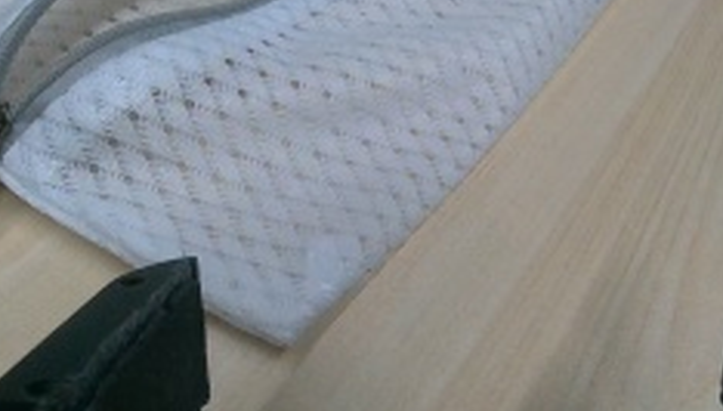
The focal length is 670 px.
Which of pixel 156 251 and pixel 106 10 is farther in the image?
pixel 106 10

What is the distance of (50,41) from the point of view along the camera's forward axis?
0.165 meters

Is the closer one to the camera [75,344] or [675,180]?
[75,344]

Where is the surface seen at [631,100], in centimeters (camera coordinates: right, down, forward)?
(6.7, -2.6, 16.5)

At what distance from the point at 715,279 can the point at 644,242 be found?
17 millimetres

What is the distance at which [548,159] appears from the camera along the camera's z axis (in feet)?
0.502

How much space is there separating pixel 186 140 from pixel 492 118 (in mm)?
69

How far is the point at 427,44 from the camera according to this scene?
0.559 ft

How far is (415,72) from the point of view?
6.49 inches

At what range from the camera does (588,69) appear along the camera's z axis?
0.556 feet

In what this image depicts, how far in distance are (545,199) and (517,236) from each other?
0.012 m

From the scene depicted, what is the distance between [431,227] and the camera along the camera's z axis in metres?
0.142

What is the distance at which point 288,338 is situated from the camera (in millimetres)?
124

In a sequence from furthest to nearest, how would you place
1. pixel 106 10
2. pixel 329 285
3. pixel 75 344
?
pixel 106 10 → pixel 329 285 → pixel 75 344

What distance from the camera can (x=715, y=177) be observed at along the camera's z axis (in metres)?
0.153

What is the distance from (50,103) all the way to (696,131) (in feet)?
0.476

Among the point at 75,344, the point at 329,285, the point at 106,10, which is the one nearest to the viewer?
the point at 75,344

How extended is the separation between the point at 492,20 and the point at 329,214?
74 mm

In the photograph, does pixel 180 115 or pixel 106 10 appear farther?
pixel 106 10

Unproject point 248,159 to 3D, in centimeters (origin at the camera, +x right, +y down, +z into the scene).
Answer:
(-2.4, -1.0, 14.7)

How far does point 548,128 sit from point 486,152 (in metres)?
0.018

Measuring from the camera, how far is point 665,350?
0.420 ft

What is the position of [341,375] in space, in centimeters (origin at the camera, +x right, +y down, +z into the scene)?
(-0.4, 3.2, 12.3)
